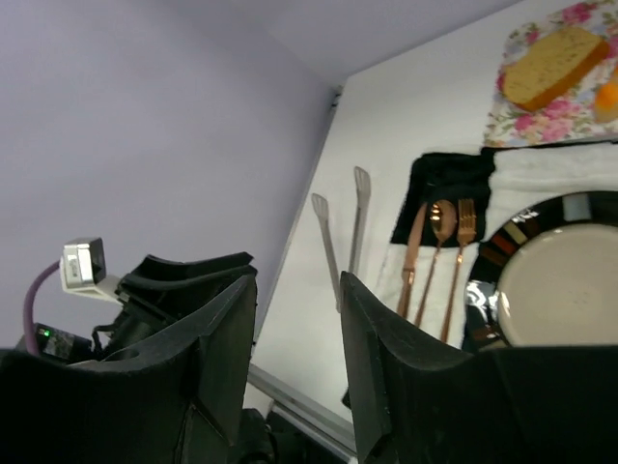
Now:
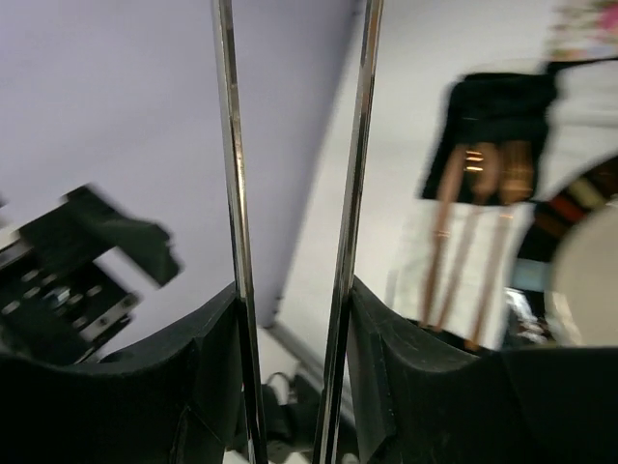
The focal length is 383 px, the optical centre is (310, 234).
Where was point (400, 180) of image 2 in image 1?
[372, 232]
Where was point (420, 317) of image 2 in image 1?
hidden
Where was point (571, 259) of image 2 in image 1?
[510, 280]
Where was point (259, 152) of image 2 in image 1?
[243, 206]
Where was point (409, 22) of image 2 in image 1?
[378, 114]
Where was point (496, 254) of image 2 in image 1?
[455, 283]
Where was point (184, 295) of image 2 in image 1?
hidden
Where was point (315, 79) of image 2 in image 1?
[295, 152]
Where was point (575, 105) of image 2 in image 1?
[505, 176]
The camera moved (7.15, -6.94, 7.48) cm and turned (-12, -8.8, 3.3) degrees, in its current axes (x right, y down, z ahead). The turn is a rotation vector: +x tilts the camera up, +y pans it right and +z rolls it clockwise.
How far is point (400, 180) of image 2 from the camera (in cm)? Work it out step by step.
In image 1: (372, 232)
Lens distortion: small
Without the rotation = (372, 232) rotated by (12, 8.8, -3.3) degrees = (434, 143)
Disparity in y = 143 - 180 = -37 px
Pixels from centre = 143 - 234 = -91 px
Depth = (focal length * move down - pixels from centre * move ahead) / disparity = (383 * (-6.94) - (-91) * 7.48) / (-37) = (-2658.02 - (-680.68)) / (-37) = -1977.34 / (-37) = 53.4 cm
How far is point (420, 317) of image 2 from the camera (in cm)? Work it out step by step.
In image 1: hidden, so can't triangulate
Estimated depth: about 43.6 cm
